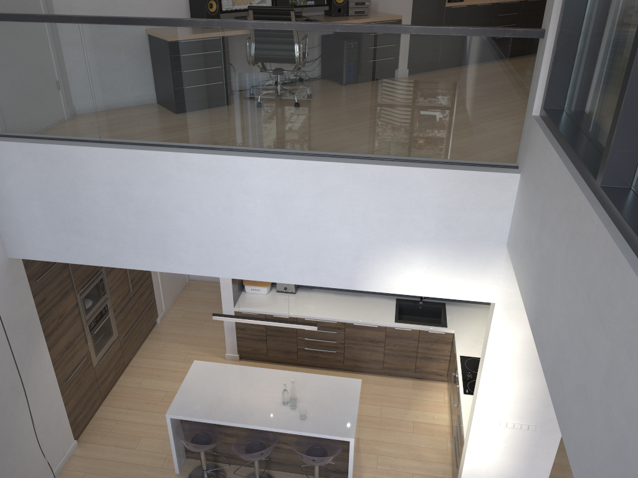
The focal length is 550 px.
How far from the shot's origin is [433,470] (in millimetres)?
5829

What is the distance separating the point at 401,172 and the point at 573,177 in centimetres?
139

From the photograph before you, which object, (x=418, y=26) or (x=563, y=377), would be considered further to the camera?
(x=418, y=26)

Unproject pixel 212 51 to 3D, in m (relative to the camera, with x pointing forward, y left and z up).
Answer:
(3.73, 0.72, 1.26)

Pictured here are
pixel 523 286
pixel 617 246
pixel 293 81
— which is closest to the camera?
pixel 617 246

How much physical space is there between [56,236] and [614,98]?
4.09 metres

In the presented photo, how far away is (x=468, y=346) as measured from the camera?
248 inches

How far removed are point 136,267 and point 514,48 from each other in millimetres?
3269

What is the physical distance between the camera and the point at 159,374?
7.07 metres

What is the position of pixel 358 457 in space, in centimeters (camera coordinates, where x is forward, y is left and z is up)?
(596, -43, -236)

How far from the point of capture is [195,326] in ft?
26.1

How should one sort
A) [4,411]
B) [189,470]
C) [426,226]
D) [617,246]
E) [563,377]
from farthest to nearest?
[189,470], [4,411], [426,226], [563,377], [617,246]

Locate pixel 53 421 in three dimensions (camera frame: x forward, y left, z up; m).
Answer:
(5.60, 2.68, -1.85)

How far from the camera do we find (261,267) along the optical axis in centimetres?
437

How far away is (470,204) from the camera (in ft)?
12.6

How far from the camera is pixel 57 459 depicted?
571cm

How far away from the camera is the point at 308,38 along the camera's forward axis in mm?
3588

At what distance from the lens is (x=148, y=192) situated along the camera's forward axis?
420 centimetres

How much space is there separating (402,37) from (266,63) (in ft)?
2.98

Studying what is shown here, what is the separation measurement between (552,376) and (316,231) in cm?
202

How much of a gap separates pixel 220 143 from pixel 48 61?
4.38 feet

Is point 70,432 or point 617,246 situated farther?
point 70,432

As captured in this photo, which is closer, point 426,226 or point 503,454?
point 426,226
